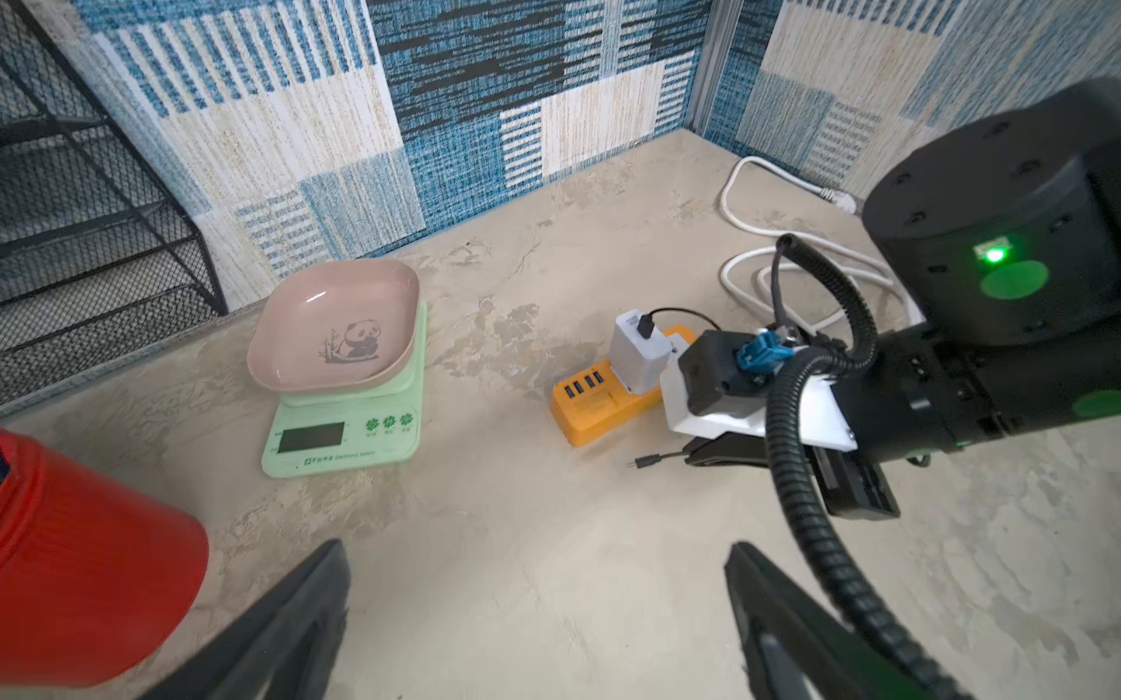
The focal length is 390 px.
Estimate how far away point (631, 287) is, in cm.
47.1
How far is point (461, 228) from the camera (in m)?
0.543
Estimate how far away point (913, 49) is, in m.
0.498
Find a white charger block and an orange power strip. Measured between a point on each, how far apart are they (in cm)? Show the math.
White charger block: at (636, 356), depth ~ 32.7 cm
Orange power strip: at (593, 406), depth ~ 34.3 cm
Offset in the image plane ~ 5.4 cm
Depth offset = 34.3 - 32.7 = 1.6 cm
Straight-line distance = sqrt(offset in the image plane**2 + depth offset**2) = sqrt(5.4**2 + 1.6**2) = 5.6 cm
